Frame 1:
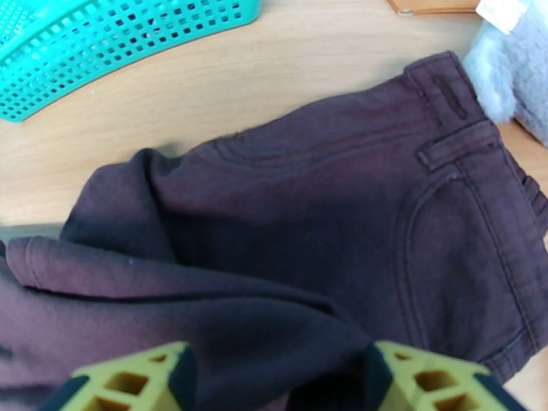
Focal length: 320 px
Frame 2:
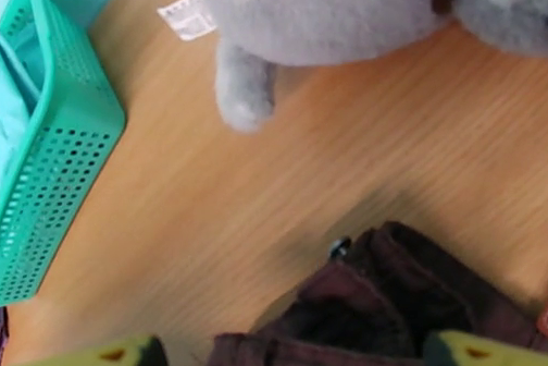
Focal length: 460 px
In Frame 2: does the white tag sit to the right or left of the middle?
Left
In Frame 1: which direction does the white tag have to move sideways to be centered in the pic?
Left
